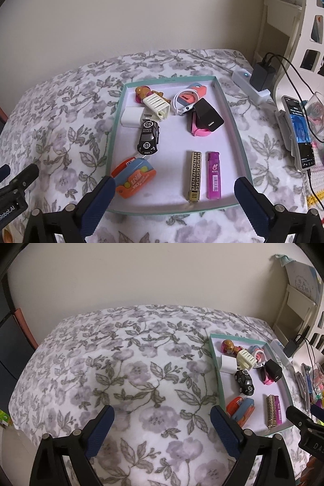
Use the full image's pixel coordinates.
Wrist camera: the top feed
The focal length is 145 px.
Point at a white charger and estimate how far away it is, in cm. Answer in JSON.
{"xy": [133, 117], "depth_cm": 27.3}
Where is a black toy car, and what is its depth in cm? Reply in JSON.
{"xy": [149, 138], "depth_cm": 23.7}
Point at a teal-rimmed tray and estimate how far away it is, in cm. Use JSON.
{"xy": [226, 141], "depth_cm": 26.1}
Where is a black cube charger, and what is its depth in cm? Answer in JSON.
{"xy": [208, 115], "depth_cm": 23.0}
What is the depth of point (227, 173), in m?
0.228
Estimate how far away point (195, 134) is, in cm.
26.2
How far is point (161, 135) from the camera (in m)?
0.278
